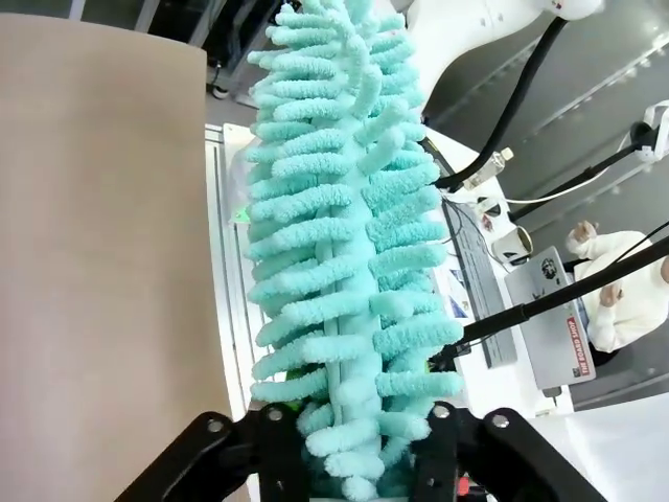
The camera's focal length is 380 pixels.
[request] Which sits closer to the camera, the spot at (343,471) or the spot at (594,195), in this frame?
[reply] spot at (343,471)
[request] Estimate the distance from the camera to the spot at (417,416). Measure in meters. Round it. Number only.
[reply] 0.1
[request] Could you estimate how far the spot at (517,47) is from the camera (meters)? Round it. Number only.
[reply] 2.2
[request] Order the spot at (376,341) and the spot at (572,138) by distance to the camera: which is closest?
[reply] spot at (376,341)
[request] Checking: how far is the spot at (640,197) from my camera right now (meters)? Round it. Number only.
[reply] 1.7
